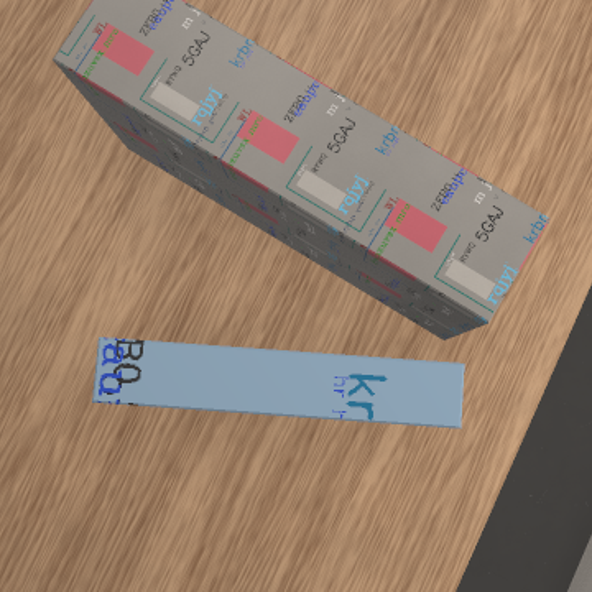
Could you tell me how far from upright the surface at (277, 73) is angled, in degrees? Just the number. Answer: 90
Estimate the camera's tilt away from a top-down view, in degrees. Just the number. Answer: 6
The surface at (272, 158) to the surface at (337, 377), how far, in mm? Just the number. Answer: 106
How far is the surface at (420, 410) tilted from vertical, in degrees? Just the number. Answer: 90
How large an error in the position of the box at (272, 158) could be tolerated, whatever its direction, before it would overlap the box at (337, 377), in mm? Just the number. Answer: 24
